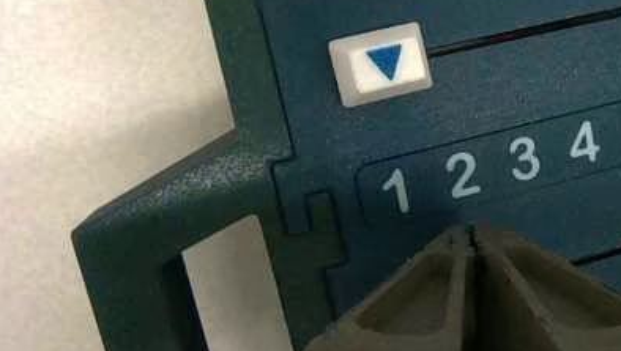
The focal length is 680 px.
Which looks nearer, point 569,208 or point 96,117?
point 569,208

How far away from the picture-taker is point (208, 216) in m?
0.15

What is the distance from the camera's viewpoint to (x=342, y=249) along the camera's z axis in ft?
0.50

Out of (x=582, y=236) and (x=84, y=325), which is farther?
(x=84, y=325)

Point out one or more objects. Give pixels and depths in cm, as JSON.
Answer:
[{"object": "top slider", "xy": [382, 62], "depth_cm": 13.0}]

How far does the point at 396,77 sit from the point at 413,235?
3.9cm

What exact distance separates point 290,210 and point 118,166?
101 millimetres

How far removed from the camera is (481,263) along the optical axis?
107 mm

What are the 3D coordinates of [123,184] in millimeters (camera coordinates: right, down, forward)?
(-59, 3, 233)

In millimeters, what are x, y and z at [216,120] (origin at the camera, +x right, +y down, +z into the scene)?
(-30, -18, 231)

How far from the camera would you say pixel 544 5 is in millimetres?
145

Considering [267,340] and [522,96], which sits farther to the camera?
[267,340]

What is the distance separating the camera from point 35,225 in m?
0.23

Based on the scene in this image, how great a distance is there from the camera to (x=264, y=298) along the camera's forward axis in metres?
0.24

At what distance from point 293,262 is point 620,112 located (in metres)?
0.08

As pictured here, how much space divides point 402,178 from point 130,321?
0.06 metres

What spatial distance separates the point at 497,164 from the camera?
15.0 cm

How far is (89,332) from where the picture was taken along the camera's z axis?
0.24m
